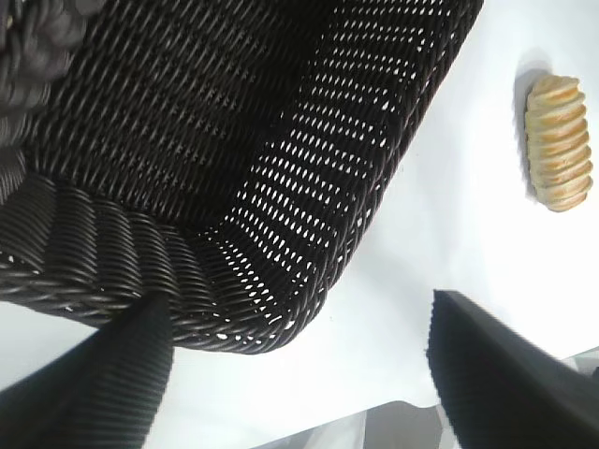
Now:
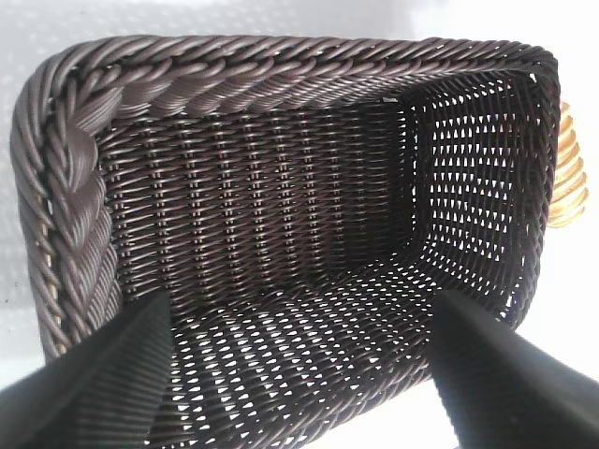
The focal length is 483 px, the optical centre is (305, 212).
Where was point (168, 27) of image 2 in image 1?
out of view
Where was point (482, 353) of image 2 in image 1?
on the gripper
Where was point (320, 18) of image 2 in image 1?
out of view
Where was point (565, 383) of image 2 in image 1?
on the gripper
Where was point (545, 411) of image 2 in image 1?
on the gripper
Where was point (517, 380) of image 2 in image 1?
on the gripper
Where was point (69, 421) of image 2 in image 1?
on the gripper
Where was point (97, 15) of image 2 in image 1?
out of view
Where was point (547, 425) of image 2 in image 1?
on the gripper
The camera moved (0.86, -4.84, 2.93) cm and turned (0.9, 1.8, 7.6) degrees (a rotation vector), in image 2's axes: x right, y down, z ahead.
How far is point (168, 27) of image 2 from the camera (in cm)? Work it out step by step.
In image 1: out of view, so can't triangulate
Depth by eye ≈ 28.1 cm
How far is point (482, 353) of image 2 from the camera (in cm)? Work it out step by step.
In image 1: it moves with the camera, so can't triangulate
Depth by eye ≈ 9.9 cm
